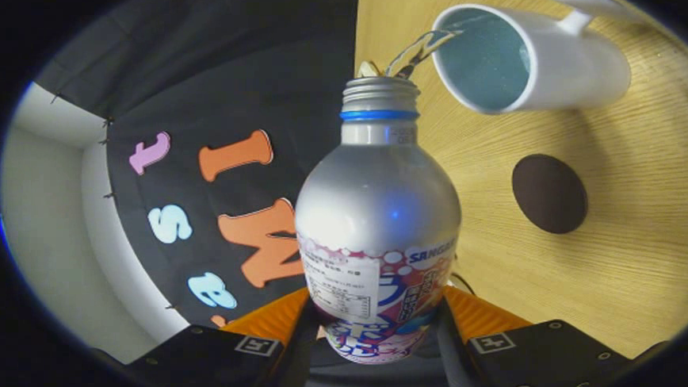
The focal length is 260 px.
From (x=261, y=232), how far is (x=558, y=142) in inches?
30.38

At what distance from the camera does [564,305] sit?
15.2 cm

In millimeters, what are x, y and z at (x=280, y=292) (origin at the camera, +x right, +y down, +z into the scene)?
(-217, 371, 785)

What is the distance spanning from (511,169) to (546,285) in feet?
0.45

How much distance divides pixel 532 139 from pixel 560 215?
0.225 feet

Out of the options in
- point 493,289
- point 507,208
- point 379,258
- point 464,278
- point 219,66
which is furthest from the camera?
point 219,66

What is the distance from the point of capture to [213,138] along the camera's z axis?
73.5 centimetres

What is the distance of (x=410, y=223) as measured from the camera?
7.7 centimetres

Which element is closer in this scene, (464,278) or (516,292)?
(516,292)

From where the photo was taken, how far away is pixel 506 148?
0.18 m

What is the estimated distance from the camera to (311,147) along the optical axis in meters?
0.75

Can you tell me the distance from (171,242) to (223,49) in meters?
0.78

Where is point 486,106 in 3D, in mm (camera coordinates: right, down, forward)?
(64, -46, 99)

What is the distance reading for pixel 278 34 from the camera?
0.69 metres

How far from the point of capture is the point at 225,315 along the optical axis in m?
0.78

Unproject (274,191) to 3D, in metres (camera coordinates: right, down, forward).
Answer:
(-0.208, -0.007, 0.758)

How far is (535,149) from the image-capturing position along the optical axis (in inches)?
5.90

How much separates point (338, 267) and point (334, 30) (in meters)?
0.89

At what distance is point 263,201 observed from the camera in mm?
758

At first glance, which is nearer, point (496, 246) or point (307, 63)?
point (496, 246)

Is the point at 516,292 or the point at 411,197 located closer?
the point at 411,197

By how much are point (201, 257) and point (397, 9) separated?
0.91 meters

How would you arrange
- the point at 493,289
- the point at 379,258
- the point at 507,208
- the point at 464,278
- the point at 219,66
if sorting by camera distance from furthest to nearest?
1. the point at 219,66
2. the point at 464,278
3. the point at 493,289
4. the point at 507,208
5. the point at 379,258
